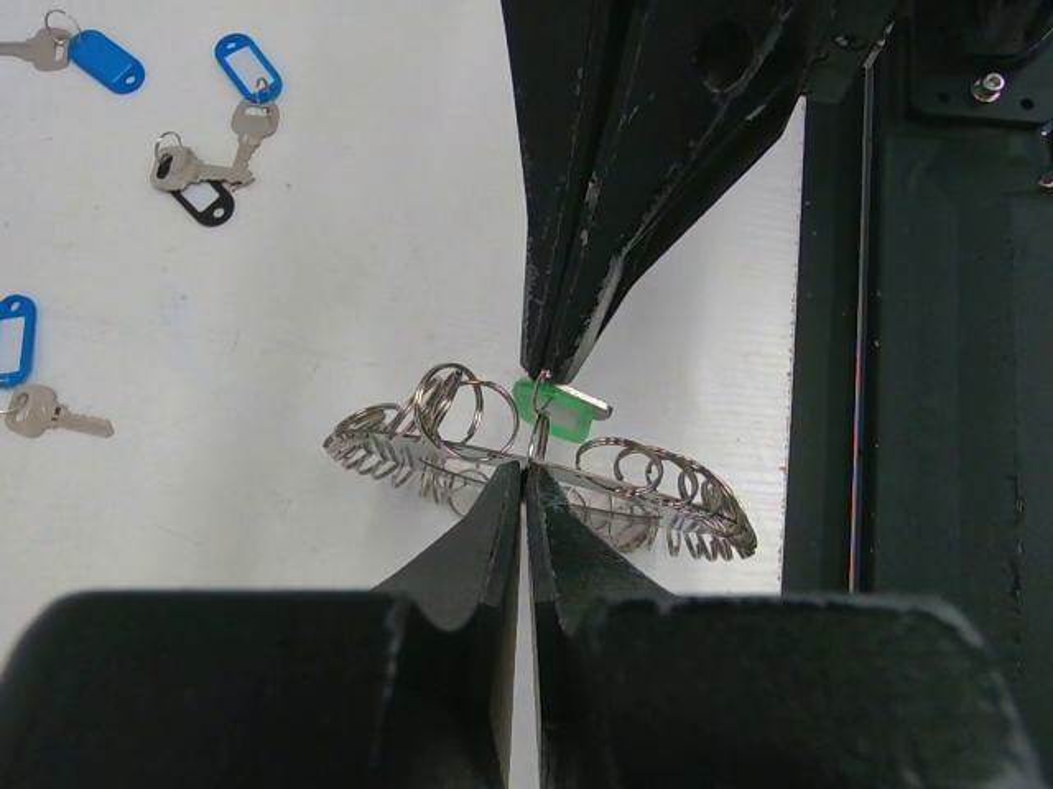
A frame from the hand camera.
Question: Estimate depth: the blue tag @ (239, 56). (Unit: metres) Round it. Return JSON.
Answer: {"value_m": 0.34}

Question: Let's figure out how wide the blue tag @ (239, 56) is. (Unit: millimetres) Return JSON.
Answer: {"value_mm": 22}

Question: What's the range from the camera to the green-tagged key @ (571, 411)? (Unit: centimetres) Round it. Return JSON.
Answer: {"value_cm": 15}

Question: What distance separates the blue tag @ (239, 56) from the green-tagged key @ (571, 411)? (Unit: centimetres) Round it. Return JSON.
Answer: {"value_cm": 32}

